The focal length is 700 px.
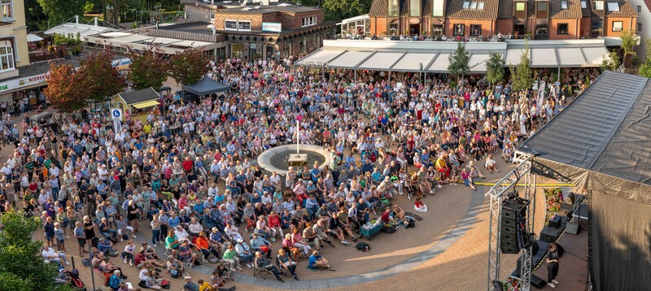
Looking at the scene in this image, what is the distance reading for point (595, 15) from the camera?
4925 cm

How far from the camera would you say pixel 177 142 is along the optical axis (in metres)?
29.0

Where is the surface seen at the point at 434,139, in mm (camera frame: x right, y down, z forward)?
(4726, -266, 30516)

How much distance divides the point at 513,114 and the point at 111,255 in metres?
20.9

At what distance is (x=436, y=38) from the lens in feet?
161

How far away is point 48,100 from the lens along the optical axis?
37.3 meters

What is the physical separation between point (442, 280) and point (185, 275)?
721 centimetres

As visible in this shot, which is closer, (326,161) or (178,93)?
(326,161)

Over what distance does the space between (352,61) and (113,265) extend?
28705 mm

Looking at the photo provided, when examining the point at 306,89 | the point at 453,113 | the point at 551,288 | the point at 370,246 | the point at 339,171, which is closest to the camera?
the point at 551,288

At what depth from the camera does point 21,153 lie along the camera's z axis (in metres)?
26.7

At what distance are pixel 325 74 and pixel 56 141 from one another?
20.7 m

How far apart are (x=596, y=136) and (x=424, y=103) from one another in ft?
57.0

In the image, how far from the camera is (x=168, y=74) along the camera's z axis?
39.9 metres

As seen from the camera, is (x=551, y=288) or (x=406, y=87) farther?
(x=406, y=87)

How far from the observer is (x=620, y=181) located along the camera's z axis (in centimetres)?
1585

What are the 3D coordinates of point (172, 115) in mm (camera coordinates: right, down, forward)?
(-7206, -1441, 33125)

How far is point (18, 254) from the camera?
1434cm

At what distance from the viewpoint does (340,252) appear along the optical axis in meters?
21.9

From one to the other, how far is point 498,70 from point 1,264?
3230 cm

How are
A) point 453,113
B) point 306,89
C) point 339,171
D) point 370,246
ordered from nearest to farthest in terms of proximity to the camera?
point 370,246 → point 339,171 → point 453,113 → point 306,89

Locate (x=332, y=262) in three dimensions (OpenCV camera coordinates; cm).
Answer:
(21, 355, 2116)

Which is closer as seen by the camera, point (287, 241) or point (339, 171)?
point (287, 241)
